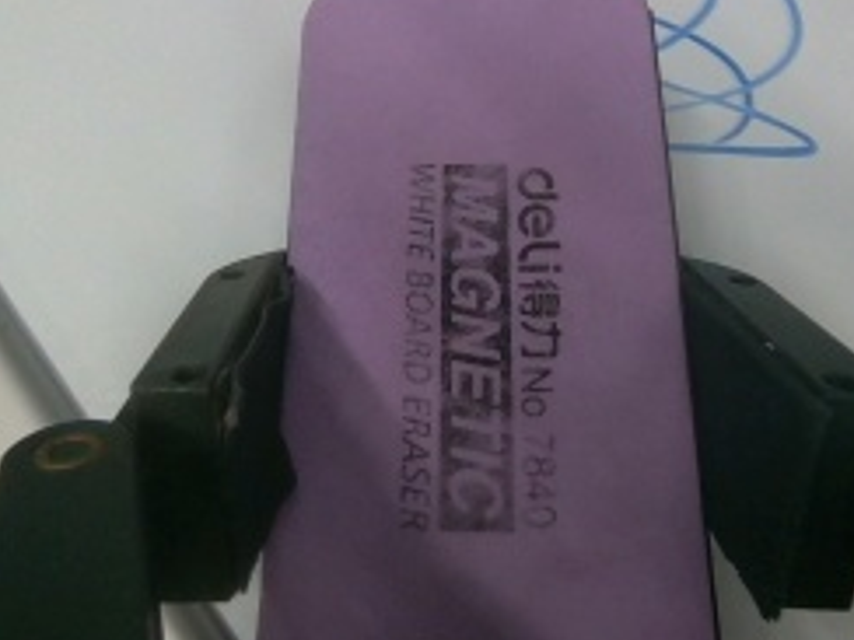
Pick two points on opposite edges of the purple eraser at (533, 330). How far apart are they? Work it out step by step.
Physical size ≈ 4.3 cm
Endpoints: (292, 330), (680, 330)
Apparent size = 680 - 292 = 388 px
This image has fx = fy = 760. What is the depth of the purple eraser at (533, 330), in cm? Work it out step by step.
Distance = focal length · physical size / apparent size = 760 · 4.3 / 388 = 8.4 cm
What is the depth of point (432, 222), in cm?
8.8
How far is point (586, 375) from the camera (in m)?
0.082
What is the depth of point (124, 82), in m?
0.146
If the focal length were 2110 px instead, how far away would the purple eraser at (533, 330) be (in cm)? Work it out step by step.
Distance = focal length · physical size / apparent size = 2110 · 4.3 / 388 = 23.4 cm
